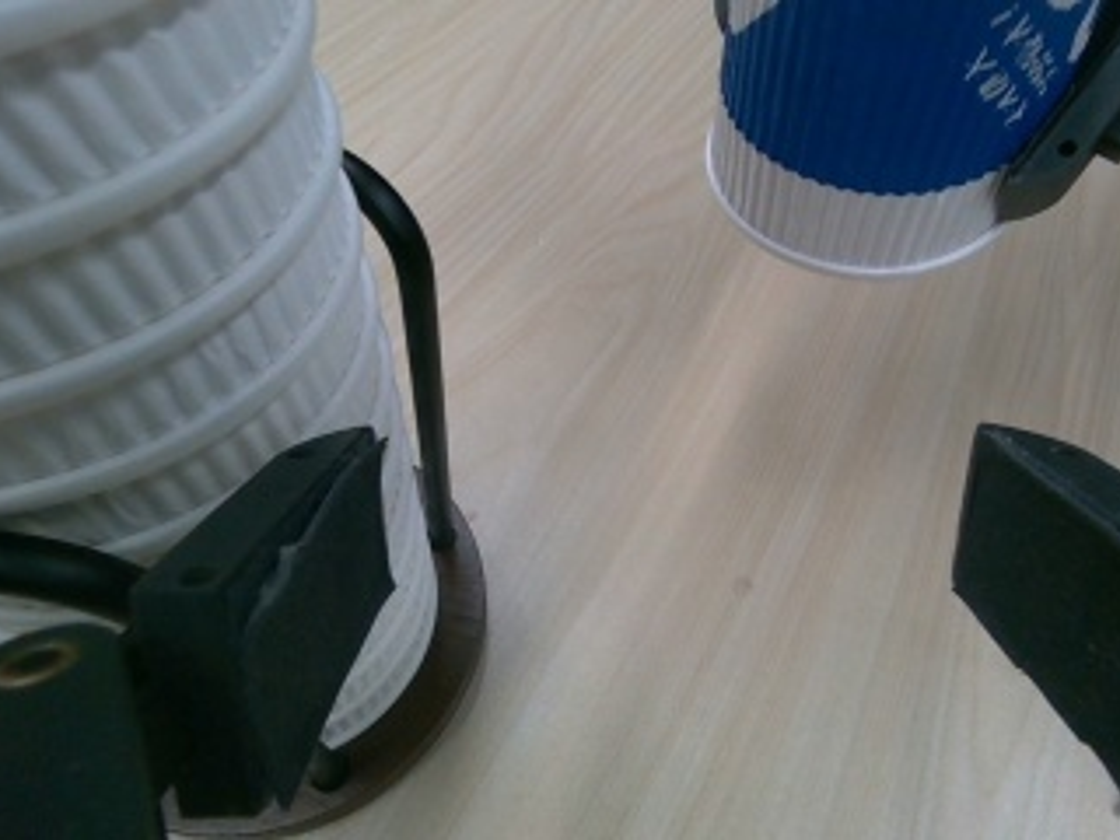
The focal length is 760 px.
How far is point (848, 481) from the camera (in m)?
0.259
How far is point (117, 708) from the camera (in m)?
0.057
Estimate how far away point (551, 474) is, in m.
0.247
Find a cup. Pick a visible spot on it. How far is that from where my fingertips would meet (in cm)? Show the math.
Where the fingertips would meet: pixel (664, 470), depth ≈ 11.4 cm
Cup: pixel (890, 96), depth ≈ 13.0 cm
Ahead = object depth − fingertip depth = 13.0 − 11.4 = 1.6 cm
Right of the fingertips ≈ 4.1 cm
Down from the fingertips ≈ -6.3 cm
Total distance = √(ahead² + right² + down²) = √(1.6² + 4.1² + (-6.3)²) = 7.7 cm
